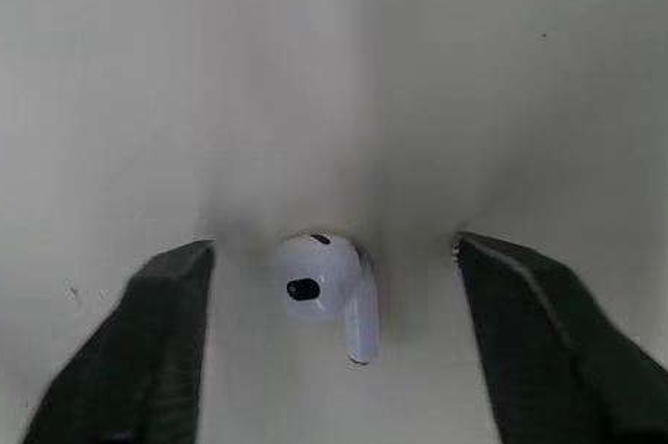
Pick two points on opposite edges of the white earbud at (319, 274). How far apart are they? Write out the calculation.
Real size ≈ 2.3 cm
Edge pixels: (281, 245), (379, 321)
Size in the image = √((379 - 281)² + (321 - 245)²) = 124 px
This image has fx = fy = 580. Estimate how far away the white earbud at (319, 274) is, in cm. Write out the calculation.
Distance = focal length · real size / size in the image = 580 · 2.3 / 124 = 10.8 cm
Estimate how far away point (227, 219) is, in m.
0.10
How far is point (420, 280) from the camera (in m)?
0.10
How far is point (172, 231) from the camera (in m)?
0.10
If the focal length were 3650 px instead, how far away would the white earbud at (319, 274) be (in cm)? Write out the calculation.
Distance = focal length · real size / size in the image = 3650 · 2.3 / 124 = 67.7 cm
